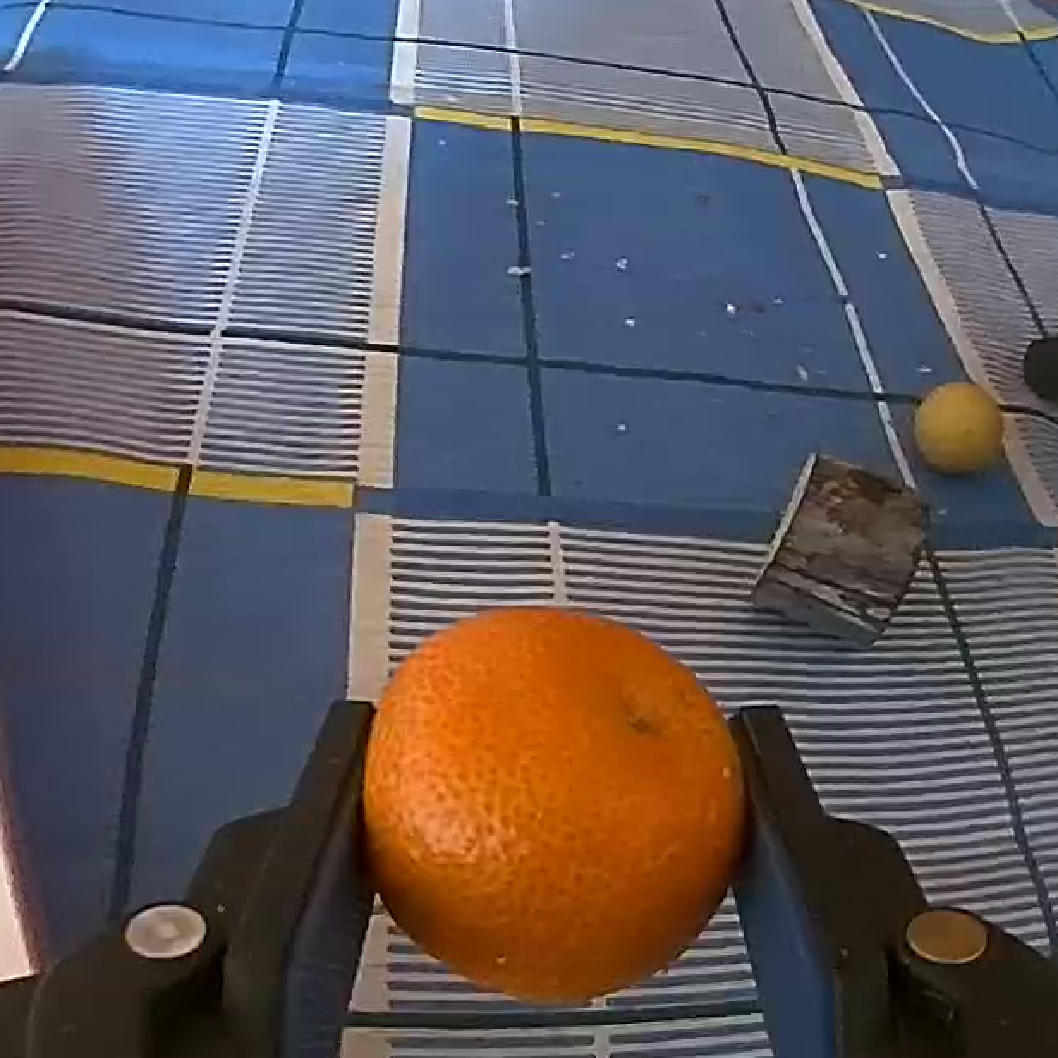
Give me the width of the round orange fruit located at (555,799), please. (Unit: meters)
0.037 m.
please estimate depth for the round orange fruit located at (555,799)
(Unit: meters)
0.091 m.
